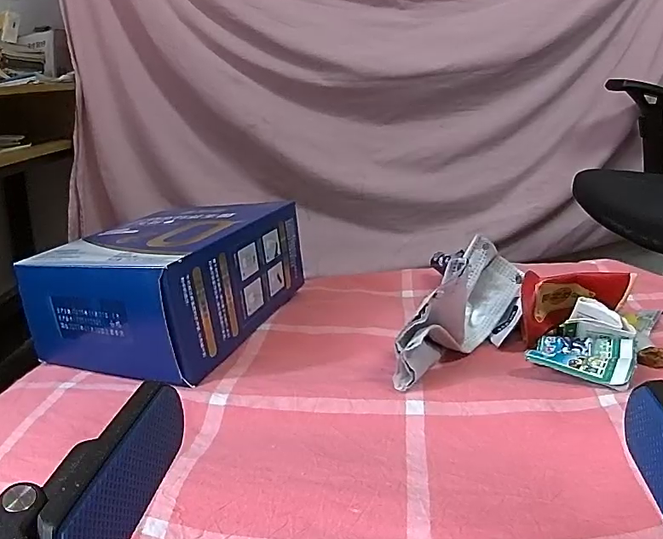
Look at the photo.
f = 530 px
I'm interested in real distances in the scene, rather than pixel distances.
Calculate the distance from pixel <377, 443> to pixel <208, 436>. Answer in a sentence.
The vector from pixel <377, 443> to pixel <208, 436> has a length of 8.6 centimetres.
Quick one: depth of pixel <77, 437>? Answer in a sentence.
The estimated depth of pixel <77, 437> from the camera is 24.8 centimetres.
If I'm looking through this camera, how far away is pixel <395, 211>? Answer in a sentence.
Relative to the camera, pixel <395, 211> sits at a depth of 119.9 centimetres.
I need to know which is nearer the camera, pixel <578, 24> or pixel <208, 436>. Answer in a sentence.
Between pixel <578, 24> and pixel <208, 436>, the one closer to the camera is pixel <208, 436>.
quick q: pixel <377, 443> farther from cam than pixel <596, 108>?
Nope.
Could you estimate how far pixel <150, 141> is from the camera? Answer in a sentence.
The distance from the camera to pixel <150, 141> is 114.8 centimetres.
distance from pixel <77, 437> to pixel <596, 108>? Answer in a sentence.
Measured in 3D, the distance from pixel <77, 437> to pixel <596, 108> is 125.6 centimetres.
